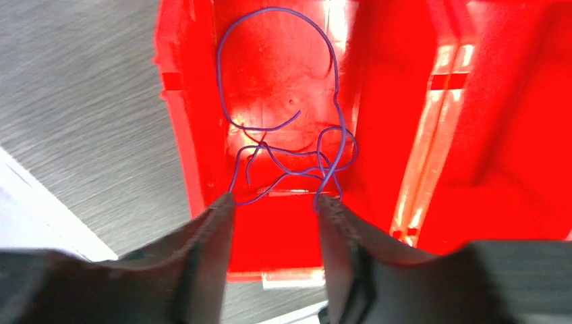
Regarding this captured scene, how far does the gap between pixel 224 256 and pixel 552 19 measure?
246mm

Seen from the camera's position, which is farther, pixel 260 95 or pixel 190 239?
pixel 260 95

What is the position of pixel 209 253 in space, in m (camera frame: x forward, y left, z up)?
(0.089, 0.024, -0.028)

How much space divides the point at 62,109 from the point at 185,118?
0.128 metres

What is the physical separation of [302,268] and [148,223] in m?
0.146

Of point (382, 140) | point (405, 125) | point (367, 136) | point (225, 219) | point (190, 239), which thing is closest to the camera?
point (190, 239)

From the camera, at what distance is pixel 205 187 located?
15.4 centimetres

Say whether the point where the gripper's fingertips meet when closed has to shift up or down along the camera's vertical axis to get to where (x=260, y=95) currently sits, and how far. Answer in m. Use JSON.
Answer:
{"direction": "up", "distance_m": 0.064}

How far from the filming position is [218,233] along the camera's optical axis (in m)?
0.103

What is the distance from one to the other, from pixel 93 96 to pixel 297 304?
279 millimetres

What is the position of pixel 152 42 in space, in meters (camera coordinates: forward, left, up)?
(0.181, 0.084, 0.075)

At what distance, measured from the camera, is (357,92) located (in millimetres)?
205

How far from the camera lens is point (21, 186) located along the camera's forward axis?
221 mm

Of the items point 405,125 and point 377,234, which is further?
point 405,125

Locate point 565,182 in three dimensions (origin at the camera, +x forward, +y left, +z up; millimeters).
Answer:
(183, -177, -13)

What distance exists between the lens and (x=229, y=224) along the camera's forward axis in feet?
0.406

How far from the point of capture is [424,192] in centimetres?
15.6

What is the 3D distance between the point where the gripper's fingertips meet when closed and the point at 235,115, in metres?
0.083

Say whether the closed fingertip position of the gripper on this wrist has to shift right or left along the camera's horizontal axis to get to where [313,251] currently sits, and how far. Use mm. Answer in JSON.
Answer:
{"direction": "right", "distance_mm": 21}

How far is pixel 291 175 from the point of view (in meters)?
0.234

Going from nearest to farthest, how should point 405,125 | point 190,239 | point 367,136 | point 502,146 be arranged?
point 190,239 < point 405,125 < point 367,136 < point 502,146

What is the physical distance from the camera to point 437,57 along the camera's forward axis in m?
0.120

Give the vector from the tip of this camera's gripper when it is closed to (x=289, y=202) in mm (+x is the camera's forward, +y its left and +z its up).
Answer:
(82, -6, -13)

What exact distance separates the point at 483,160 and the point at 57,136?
1.088 ft

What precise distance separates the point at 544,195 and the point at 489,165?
0.051 metres

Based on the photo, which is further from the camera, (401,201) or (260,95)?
(260,95)

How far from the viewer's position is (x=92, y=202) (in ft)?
0.765
